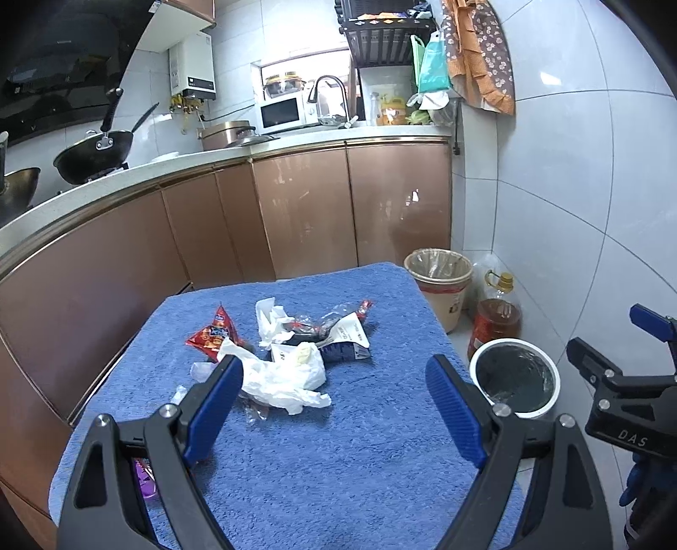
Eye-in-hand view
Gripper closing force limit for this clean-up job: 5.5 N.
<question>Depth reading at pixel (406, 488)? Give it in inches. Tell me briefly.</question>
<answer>I'd say 7.0 inches.</answer>
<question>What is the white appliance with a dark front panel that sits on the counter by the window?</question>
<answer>A microwave oven</answer>
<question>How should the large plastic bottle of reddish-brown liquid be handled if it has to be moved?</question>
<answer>Grip it firmly and keep it upright so that the liquid doesn't spill.</answer>
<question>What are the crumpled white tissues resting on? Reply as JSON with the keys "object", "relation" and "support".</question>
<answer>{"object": "crumpled white tissues", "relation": "on", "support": "blue cloth"}</answer>
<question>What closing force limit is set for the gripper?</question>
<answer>The gripper's closing force limit is 5.5 N.</answer>
